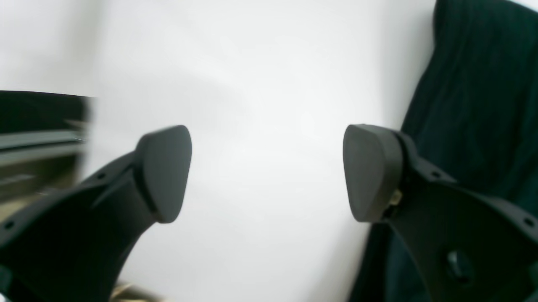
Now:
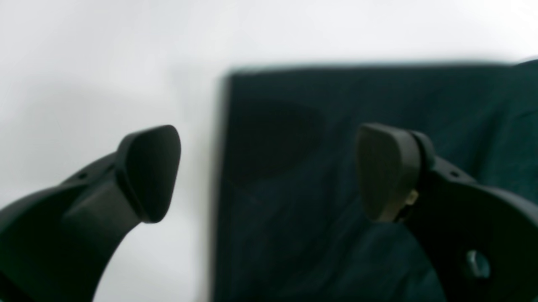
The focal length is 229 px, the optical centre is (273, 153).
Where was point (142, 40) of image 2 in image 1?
out of view
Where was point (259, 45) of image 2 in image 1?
out of view
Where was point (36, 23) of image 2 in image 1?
out of view
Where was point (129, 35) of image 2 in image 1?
out of view
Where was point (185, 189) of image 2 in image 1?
[368, 102]
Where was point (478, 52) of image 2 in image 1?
out of view
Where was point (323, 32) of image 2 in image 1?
out of view
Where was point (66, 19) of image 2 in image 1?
out of view
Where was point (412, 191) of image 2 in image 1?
on the gripper
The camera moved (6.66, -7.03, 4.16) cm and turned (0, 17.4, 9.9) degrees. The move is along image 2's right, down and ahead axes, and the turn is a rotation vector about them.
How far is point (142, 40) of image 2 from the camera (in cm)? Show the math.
Match in image 1: out of view, so can't triangulate
Depth by eye ≈ 13.4 cm
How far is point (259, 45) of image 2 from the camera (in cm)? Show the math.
Match in image 1: out of view, so can't triangulate
Depth by eye ≈ 14.1 cm
